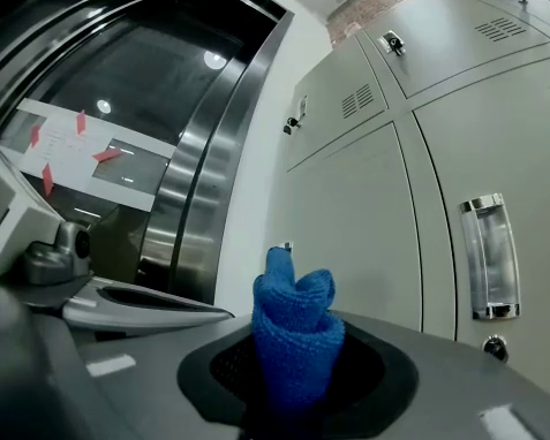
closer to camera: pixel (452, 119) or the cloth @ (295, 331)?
The cloth @ (295, 331), by the look of it.
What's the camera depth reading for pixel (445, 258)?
Roughly 0.107m from the viewpoint.
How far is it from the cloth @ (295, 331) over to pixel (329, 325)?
roughly 0.016m
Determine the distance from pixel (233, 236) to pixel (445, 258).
Approximately 0.360m.
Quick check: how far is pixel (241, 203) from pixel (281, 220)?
About 0.109m apart.
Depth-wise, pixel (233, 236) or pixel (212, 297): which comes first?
pixel (212, 297)
